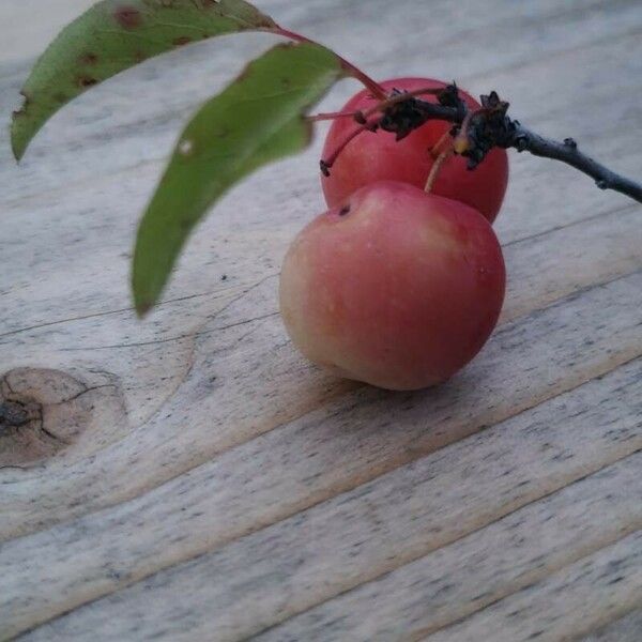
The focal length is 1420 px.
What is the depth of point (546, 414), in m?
0.19
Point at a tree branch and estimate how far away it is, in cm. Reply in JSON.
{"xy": [576, 161], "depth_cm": 18.9}
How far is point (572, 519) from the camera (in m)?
0.17
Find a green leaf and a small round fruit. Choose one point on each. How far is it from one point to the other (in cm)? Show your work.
Green leaf: at (229, 152), depth ≈ 15.6 cm
Small round fruit: at (394, 286), depth ≈ 17.4 cm
Offset in the image plane ≈ 2.4 cm
Depth offset = 17.4 - 15.6 = 1.8 cm
Distance = √(offset in the image plane² + depth offset²) = √(2.4² + 1.8²) = 3.0 cm
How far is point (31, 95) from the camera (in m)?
0.17
